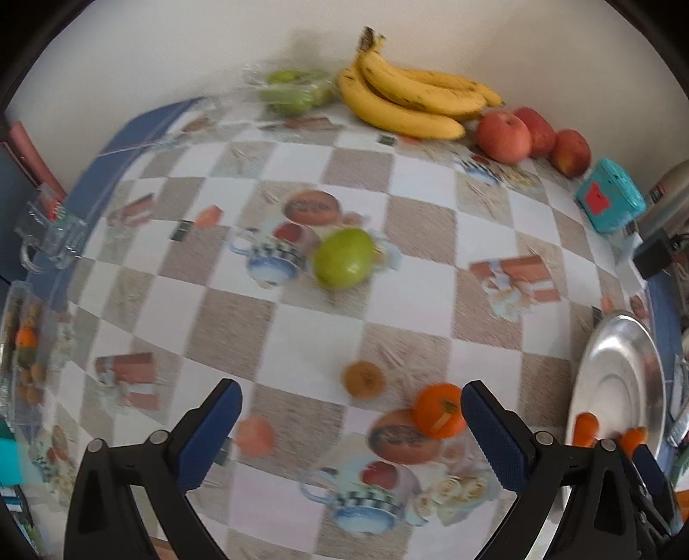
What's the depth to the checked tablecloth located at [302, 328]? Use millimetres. 187 millimeters
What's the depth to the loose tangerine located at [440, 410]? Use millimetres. 139 millimeters
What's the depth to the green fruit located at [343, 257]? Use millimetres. 171 millimeters
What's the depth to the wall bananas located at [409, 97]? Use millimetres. 227 millimeters
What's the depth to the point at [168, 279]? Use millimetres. 201 millimeters
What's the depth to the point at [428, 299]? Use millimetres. 195 millimeters
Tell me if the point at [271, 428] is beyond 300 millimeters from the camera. Nope
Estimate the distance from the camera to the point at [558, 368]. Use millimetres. 173 millimeters
